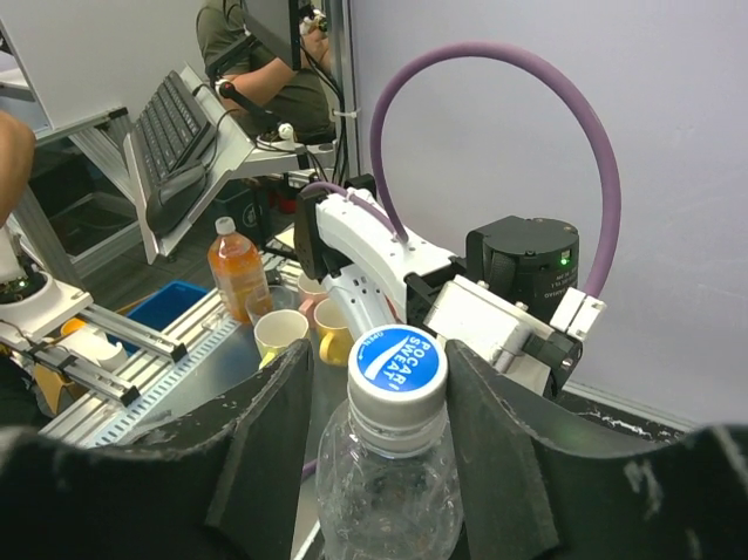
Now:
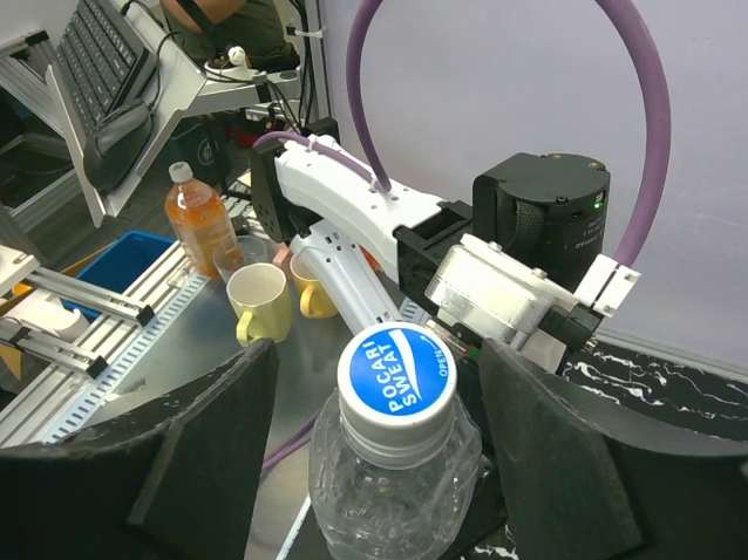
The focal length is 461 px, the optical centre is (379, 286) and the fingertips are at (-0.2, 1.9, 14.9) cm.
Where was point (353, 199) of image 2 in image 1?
[376, 246]
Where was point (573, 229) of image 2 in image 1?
[542, 280]
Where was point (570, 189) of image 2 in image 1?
[539, 245]
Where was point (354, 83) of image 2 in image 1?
[376, 146]
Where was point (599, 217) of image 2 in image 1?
[567, 272]
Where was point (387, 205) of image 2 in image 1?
[404, 254]
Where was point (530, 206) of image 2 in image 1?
[503, 257]
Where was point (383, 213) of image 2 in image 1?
[400, 261]
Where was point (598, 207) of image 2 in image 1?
[565, 264]
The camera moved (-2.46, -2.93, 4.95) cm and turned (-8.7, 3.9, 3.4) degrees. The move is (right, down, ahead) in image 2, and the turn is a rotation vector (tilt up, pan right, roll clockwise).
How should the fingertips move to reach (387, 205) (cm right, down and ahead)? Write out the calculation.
Same point in image 1: (404, 254)
Lens distortion: small
Corrected for the turn = (404, 254) rotated by (8.7, -3.9, -3.4) degrees = (369, 182)
Shift in y = 182 − 205 = -23 px
Pixels from centre = 182 − 286 = -104 px
Depth = (focal length × move down − pixels from centre × move ahead) ÷ shift = (461 × (-2.93) − (-104) × 4.95) ÷ (-23) = (-1350.73 − (-514.8)) ÷ (-23) = -835.93 ÷ (-23) = 36.3 cm
Right of the camera = (x − centre x) × depth ÷ focal length = (387 − 379) × 36.3 ÷ 461 = 0.6 cm
Down from the camera = (y − centre y) × depth ÷ focal length = (205 − 286) × 36.3 ÷ 461 = -6.4 cm
Offset = (right, down, depth) − fingertips = (0.6, -6.4, 36.3) − (-0.2, 1.9, 14.9) = (0.8, -8.3, 21.4) cm
Between the fingers? no
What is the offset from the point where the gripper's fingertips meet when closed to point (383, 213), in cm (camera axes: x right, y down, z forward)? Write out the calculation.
Same point in image 1: (400, 261)
Lens distortion: small
Corrected for the turn = (400, 261) rotated by (8.7, -3.9, -3.4) degrees = (365, 189)
Shift in y = 189 − 213 = -24 px
Pixels from centre = 189 − 286 = -97 px
Depth = (focal length × move down − pixels from centre × move ahead) ÷ shift = (461 × (-2.93) − (-97) × 4.95) ÷ (-24) = (-1350.73 − (-480.15)) ÷ (-24) = -870.58 ÷ (-24) = 36.3 cm
Right of the camera = (x − centre x) × depth ÷ focal length = (383 − 379) × 36.3 ÷ 461 = 0.3 cm
Down from the camera = (y − centre y) × depth ÷ focal length = (213 − 286) × 36.3 ÷ 461 = -5.7 cm
Offset = (right, down, depth) − fingertips = (0.3, -5.7, 36.3) − (-0.2, 1.9, 14.9) = (0.5, -7.6, 21.4) cm
Between the fingers? no
